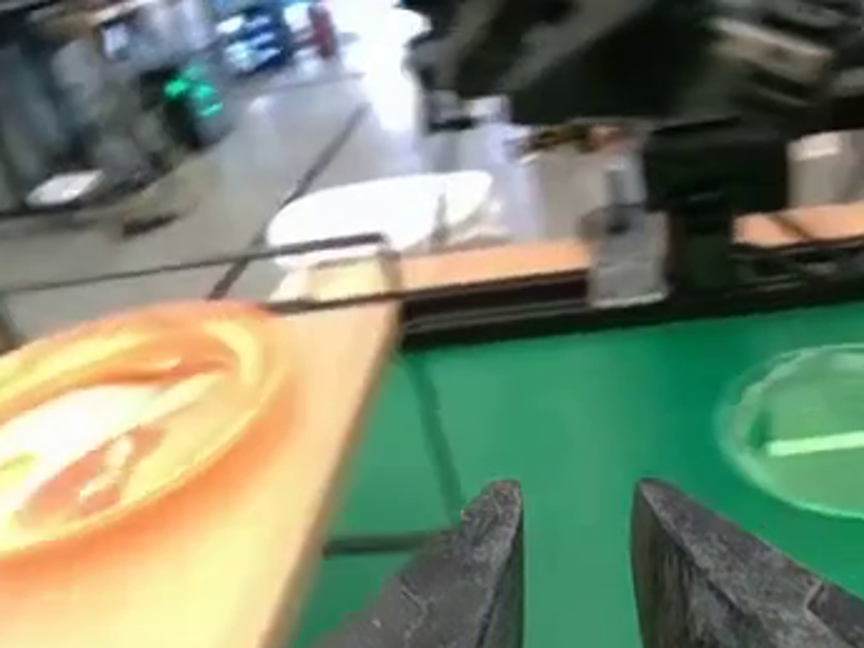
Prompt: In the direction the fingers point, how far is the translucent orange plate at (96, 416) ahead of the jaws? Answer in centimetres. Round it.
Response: 19 centimetres

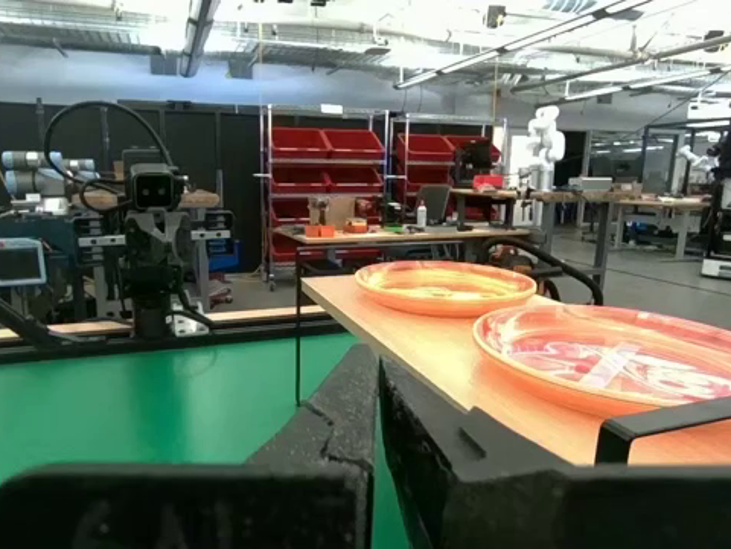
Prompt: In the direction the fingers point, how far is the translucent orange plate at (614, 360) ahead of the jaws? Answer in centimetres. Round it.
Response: 14 centimetres

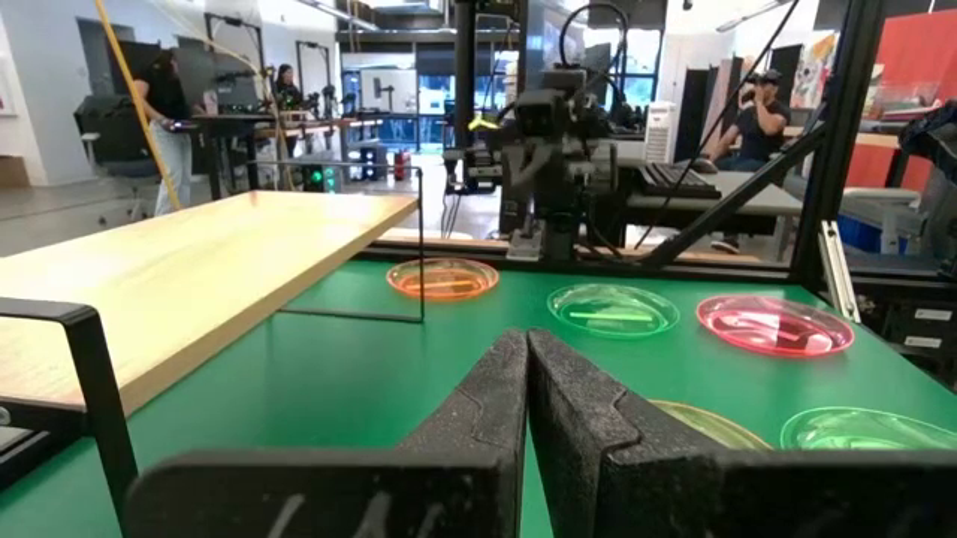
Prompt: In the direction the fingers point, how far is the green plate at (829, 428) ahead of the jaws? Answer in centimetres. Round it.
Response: 22 centimetres

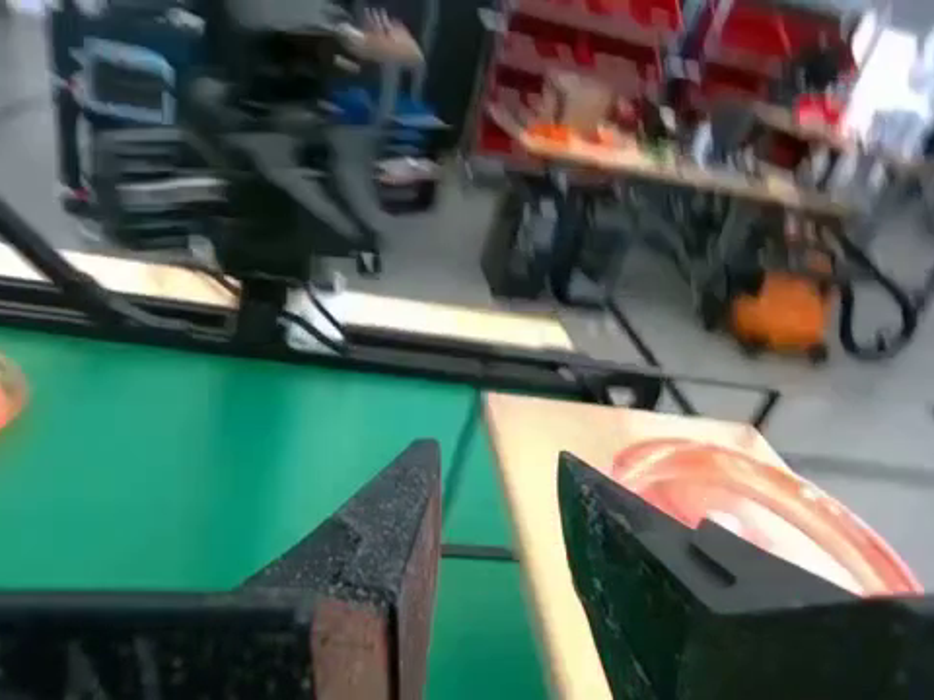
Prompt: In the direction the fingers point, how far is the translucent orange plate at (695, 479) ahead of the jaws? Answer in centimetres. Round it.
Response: 22 centimetres

